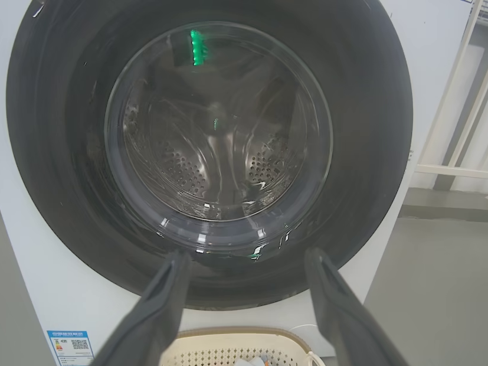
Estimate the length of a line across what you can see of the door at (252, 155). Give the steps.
Actual size ≈ 45.6 cm
Edges: (13, 155), (407, 155)
Apparent size = 407 - 13 = 394 px
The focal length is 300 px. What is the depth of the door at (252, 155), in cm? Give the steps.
Depth = focal length * actual size / apparent size = 300 * 45.6 / 394 = 34.7 cm
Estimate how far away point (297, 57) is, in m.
0.329
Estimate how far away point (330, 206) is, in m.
0.419
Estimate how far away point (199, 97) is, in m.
0.375
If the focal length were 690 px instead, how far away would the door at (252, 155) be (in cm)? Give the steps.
Depth = focal length * actual size / apparent size = 690 * 45.6 / 394 = 79.9 cm
